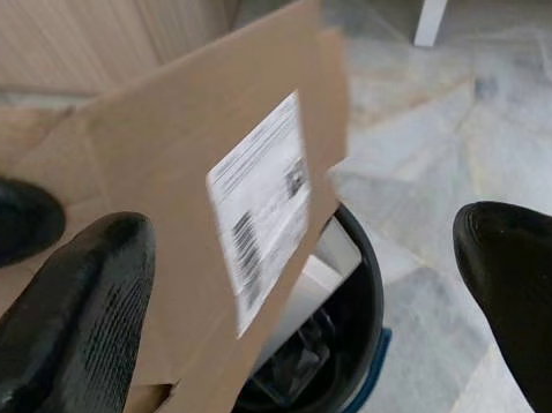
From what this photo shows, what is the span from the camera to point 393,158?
2.691 ft

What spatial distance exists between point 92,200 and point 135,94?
0.03m

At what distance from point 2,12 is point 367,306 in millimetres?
644

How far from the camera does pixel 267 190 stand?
0.775ft

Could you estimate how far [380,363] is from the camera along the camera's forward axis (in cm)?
46.8

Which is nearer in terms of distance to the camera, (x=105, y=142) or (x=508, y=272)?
(x=508, y=272)

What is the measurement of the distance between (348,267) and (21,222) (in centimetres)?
38.7

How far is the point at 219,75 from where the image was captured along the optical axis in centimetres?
18.2

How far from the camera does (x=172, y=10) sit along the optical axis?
0.69 m

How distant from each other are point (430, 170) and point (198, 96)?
0.70 meters

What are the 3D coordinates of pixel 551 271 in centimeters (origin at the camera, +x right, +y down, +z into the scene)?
(4.2, 1.0, 7.2)

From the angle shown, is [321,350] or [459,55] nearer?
[321,350]

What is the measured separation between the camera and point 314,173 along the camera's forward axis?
29.6 cm

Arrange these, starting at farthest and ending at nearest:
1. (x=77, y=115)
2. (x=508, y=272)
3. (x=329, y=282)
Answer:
(x=329, y=282), (x=77, y=115), (x=508, y=272)

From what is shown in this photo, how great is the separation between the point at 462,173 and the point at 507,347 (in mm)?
768

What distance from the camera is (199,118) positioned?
0.568ft

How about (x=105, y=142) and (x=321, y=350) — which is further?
(x=321, y=350)

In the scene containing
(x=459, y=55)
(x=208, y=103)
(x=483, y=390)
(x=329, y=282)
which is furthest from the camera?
(x=459, y=55)

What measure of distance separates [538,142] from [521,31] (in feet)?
0.77

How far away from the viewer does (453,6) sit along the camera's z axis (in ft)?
3.03

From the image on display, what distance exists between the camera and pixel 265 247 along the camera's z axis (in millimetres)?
245

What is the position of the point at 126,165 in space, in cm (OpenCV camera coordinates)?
(-4.6, -1.3, 14.1)

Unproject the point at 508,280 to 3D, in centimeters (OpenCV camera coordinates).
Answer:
(4.1, 1.3, 8.4)
